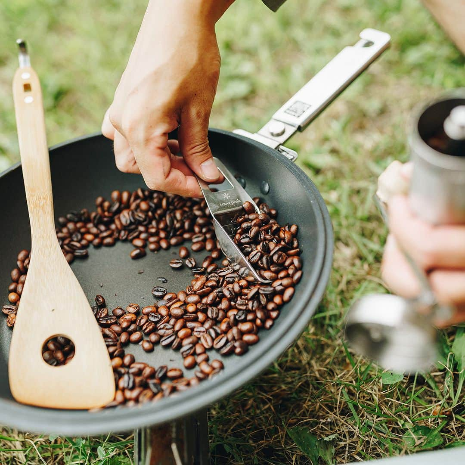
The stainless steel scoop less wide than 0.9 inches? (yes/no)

No

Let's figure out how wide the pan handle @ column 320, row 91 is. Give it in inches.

0.9

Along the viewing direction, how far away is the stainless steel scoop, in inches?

21.5

